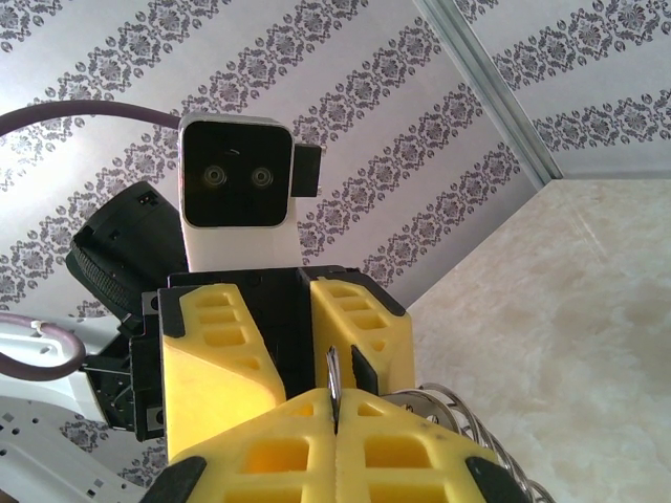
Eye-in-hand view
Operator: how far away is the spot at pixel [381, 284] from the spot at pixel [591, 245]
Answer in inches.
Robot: 14.0
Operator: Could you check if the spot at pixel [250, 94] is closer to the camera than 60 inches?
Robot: Yep
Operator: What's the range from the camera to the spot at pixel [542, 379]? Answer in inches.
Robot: 16.5
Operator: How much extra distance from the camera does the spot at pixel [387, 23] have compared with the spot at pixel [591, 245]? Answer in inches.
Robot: 6.5
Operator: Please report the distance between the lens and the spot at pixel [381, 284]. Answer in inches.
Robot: 30.6
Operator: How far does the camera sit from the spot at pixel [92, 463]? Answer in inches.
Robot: 16.5
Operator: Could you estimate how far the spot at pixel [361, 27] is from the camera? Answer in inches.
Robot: 27.1
